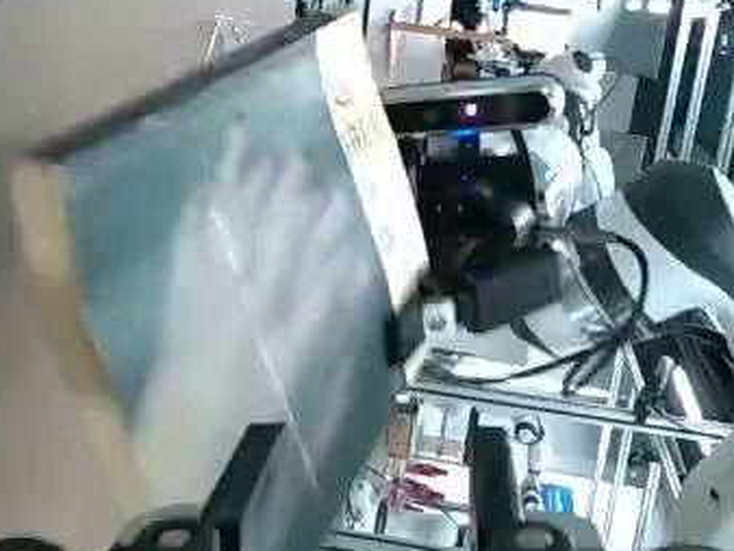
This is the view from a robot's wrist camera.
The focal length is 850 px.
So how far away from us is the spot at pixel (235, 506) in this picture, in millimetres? Somewhere near 125 mm.
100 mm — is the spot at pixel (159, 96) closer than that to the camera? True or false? False.
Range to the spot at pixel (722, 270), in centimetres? About 54 cm from the camera.
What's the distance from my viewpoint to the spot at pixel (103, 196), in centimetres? Close to 26 cm.
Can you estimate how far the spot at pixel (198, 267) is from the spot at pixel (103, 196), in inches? Around 2 in.
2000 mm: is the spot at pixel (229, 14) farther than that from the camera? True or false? False.
